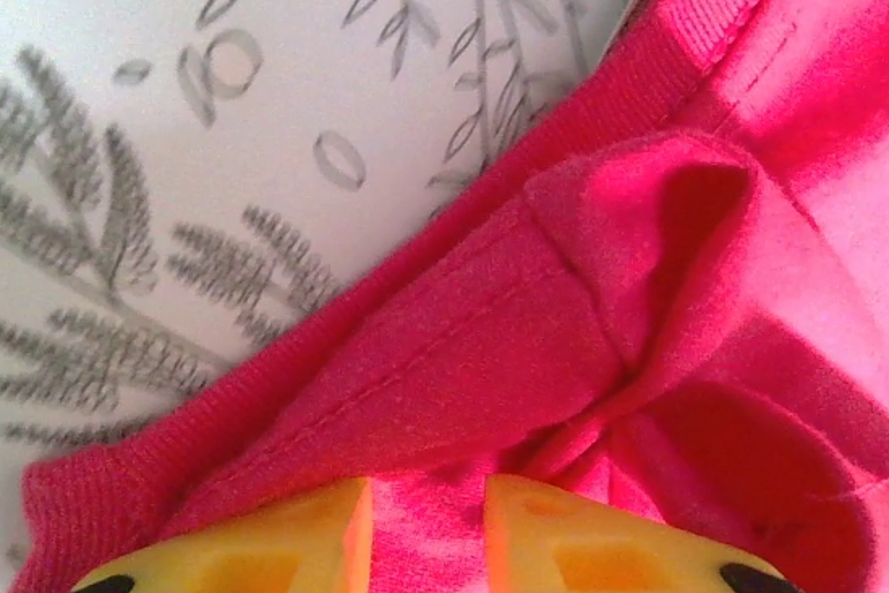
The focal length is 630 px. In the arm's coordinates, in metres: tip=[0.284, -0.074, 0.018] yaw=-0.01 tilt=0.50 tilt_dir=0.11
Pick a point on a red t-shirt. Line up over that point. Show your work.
Red t-shirt: at (619, 303)
Going straight down, the gripper lands at: (425, 502)
Error right in the picture ≈ 0.028 m
Error up in the picture ≈ 0.029 m
Picture right, in the arm's axes = (cos(yaw), sin(yaw)) = (cos(-0.01), sin(-0.01)) = (1.000, -0.010)
Picture up, in the arm's axes = (-sin(yaw), cos(yaw)) = (0.010, 1.000)
Move = error right × picture right + error up × picture up = 0.028 × (1.000, -0.010) + 0.029 × (0.010, 1.000) = (0.028, 0.029) m
Target = tip + move = (0.284, -0.074) + (0.028, 0.029) = (0.312, -0.045) m
Distance to move = √(0.028² + 0.029²) = 0.040 m
Lined up to begin with (within 0.02 m)? 0.040 ≥ 0.02, so no
